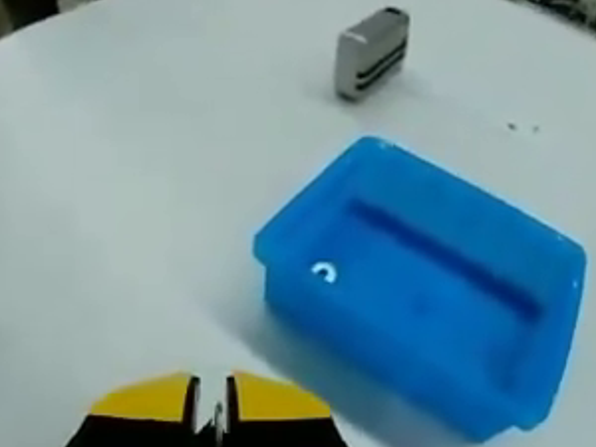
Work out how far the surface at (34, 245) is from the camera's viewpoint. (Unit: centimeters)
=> 24.7 centimeters from the camera.
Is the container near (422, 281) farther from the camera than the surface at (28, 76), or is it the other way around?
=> The surface at (28, 76), by depth.
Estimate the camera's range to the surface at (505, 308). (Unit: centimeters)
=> Somewhere near 24.5 centimeters.
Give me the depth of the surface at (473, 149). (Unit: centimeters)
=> About 35.8 centimeters.
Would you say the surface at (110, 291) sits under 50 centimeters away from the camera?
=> Yes.
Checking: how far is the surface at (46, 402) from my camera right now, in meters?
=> I'd estimate 0.179 meters.
